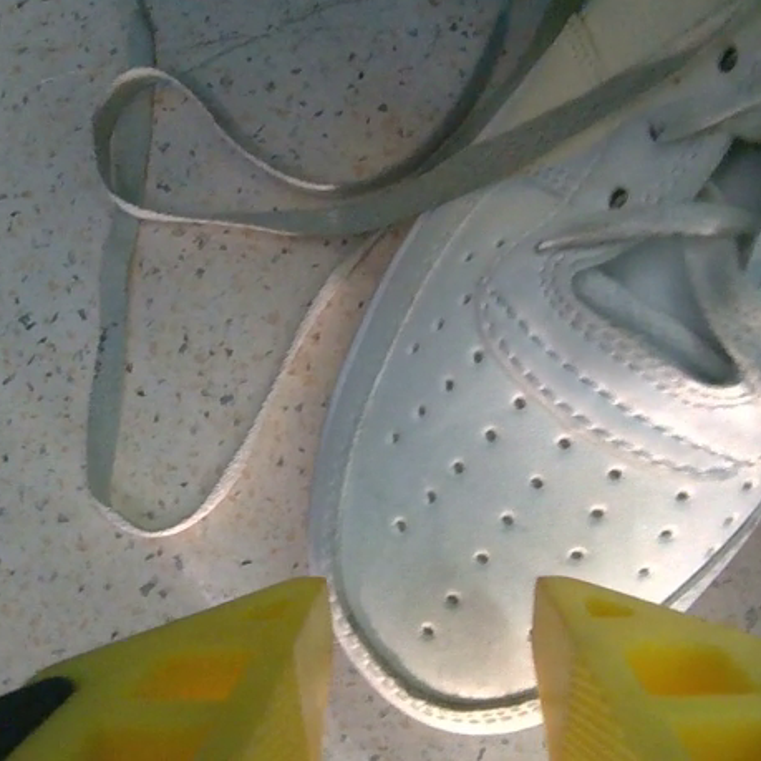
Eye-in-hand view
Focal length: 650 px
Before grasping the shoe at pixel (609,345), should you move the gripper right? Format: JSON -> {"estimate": true}
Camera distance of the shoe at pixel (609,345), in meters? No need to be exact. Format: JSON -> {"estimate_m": 0.10}
